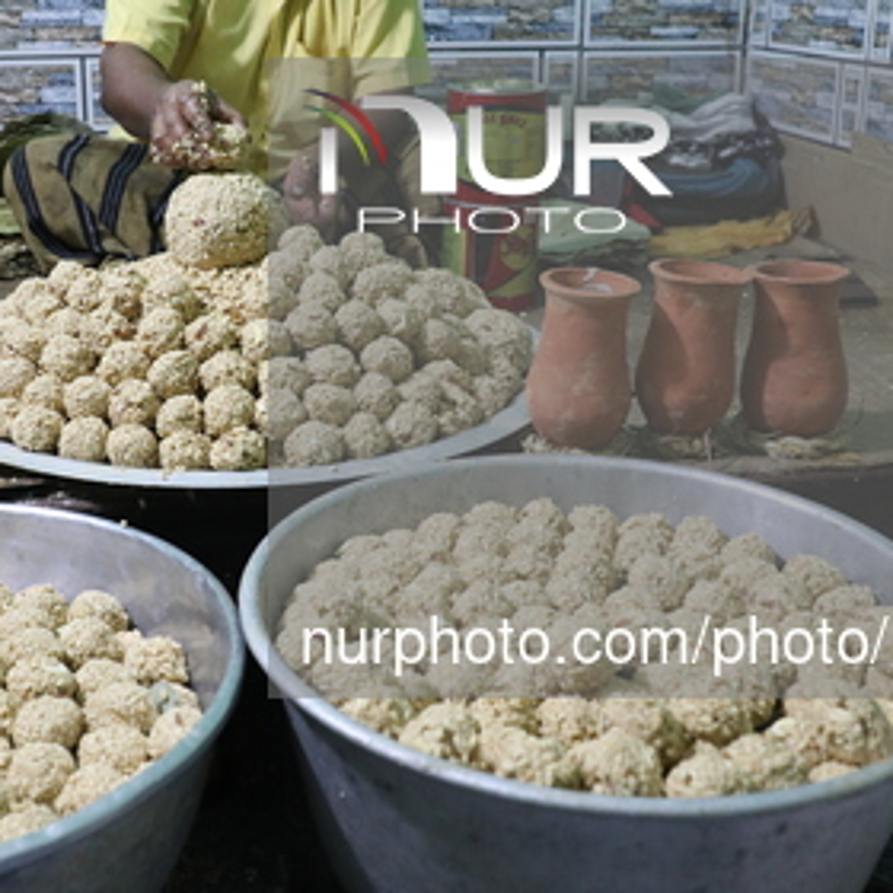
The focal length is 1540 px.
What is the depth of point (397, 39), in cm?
240.8
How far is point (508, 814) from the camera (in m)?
0.966
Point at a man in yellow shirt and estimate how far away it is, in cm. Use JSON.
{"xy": [240, 27], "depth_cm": 237.6}
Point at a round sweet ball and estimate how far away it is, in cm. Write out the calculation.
Pixel: (221, 221)
Edge pixels: (167, 234), (275, 205)
Size in pixels = sqrt((275 - 167)^2 + (234 - 205)^2) = 112 px
True size ≈ 11.5 cm
Depth = focal length * true size / size in pixels = 1540 * 11.5 / 112 = 158.1 cm
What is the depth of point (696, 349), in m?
1.410
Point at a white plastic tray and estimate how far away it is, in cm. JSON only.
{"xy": [186, 483], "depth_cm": 138.4}
